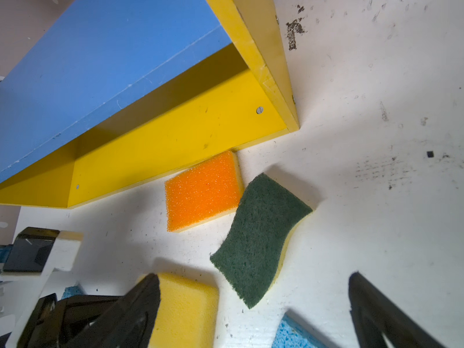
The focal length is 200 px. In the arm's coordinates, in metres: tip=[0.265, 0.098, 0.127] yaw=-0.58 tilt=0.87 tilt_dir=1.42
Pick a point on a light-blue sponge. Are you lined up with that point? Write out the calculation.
Light-blue sponge: pixel (293, 336)
Spot straight below the gripper: (306, 260)
Gap right in the picture ~ -0.013 m
Gap up in the picture ~ -0.058 m
Picture right, in the arm's axes = (cos(yaw), sin(yaw)) = (cos(-0.58), sin(-0.58)) = (0.836, -0.548)
Picture up, in the arm's axes = (-sin(yaw), cos(yaw)) = (0.548, 0.836)
Move = gap right * picture right + gap up * picture up = -0.013 * (0.836, -0.548) + (-0.058) * (0.548, 0.836) = (-0.043, -0.041) m
Target = tip + move = (0.265, 0.098) + (-0.043, -0.041) = (0.222, 0.057) m
Length of the move = sqrt((-0.043)**2 + (-0.041)**2) = 0.059 m
Lined up (within 0.02 m)? 0.059 >= 0.02, so no
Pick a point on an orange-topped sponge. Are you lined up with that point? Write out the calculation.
Orange-topped sponge: pixel (204, 192)
Spot straight below the gripper: (306, 260)
Gap right in the picture ~ -0.120 m
Gap up in the picture ~ 0.071 m
Picture right, in the arm's axes = (cos(yaw), sin(yaw)) = (cos(-0.58), sin(-0.58)) = (0.836, -0.548)
Picture up, in the arm's axes = (-sin(yaw), cos(yaw)) = (0.548, 0.836)
Move = gap right * picture right + gap up * picture up = -0.120 * (0.836, -0.548) + 0.071 * (0.548, 0.836) = (-0.061, 0.125) m
Target = tip + move = (0.265, 0.098) + (-0.061, 0.125) = (0.204, 0.223) m
Length of the move = sqrt((-0.061)**2 + 0.125**2) = 0.139 m
Lined up (within 0.02 m)? 0.139 >= 0.02, so no
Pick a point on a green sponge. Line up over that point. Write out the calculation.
Green sponge: pixel (248, 257)
Spot straight below the gripper: (306, 260)
Gap right in the picture ~ -0.054 m
Gap up in the picture ~ 0.002 m
Picture right, in the arm's axes = (cos(yaw), sin(yaw)) = (cos(-0.58), sin(-0.58)) = (0.836, -0.548)
Picture up, in the arm's axes = (-sin(yaw), cos(yaw)) = (0.548, 0.836)
Move = gap right * picture right + gap up * picture up = -0.054 * (0.836, -0.548) + 0.002 * (0.548, 0.836) = (-0.044, 0.031) m
Target = tip + move = (0.265, 0.098) + (-0.044, 0.031) = (0.221, 0.129) m
Length of the move = sqrt((-0.044)**2 + 0.031**2) = 0.054 m
Lined up to begin with (within 0.02 m)? 0.054 >= 0.02, so no
